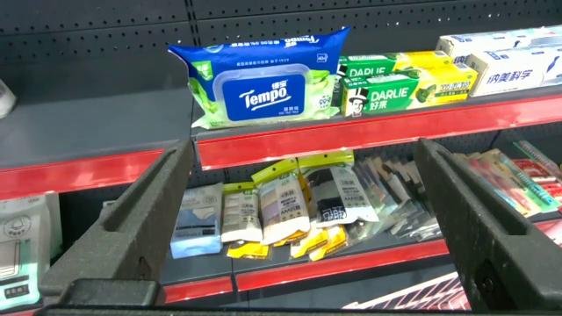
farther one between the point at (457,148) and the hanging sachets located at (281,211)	the point at (457,148)
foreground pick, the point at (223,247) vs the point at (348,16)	the point at (348,16)
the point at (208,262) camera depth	0.640 m
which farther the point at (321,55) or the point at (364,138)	the point at (364,138)
